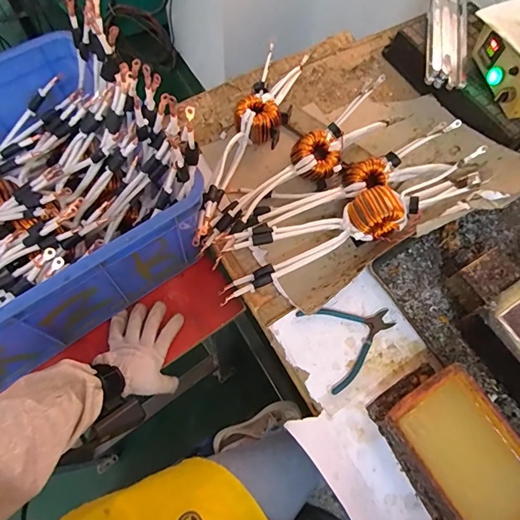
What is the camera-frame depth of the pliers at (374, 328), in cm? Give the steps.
Edges: (336, 309), (336, 394)
Physical span parallel to the image plane ≈ 12.8 cm
Span in the image = 394 - 309 = 85 px
Focal length ≈ 390 px
Depth = focal length · physical span / span in the image = 390 · 12.8 / 85 = 58.7 cm
